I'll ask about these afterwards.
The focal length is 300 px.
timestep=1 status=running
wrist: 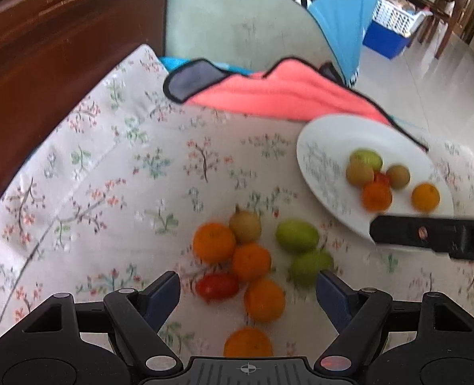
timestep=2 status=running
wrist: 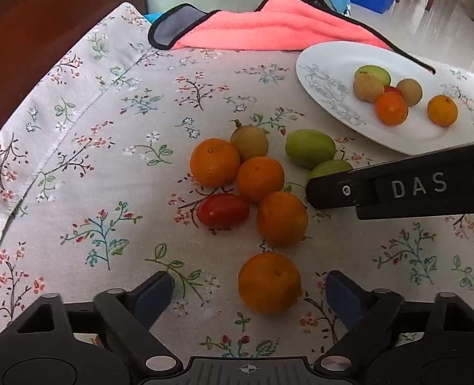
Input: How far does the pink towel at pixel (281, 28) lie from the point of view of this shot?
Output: About 31.8 cm from the camera.
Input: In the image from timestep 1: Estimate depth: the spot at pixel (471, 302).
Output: I'd estimate 22.9 cm.
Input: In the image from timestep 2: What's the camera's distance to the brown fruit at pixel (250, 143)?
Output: 20.0 cm.
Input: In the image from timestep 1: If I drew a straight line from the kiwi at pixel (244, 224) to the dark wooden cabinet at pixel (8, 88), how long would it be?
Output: Around 23.7 cm, point to point.
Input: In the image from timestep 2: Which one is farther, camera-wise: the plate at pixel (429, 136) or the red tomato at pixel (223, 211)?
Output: The plate is further.
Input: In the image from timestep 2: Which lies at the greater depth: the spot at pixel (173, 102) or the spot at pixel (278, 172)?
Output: That would be the spot at pixel (173, 102).
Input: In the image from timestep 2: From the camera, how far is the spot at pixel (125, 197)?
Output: It's roughly 19.3 cm from the lens.
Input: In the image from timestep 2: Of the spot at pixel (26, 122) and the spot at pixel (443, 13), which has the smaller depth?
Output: The spot at pixel (26, 122).
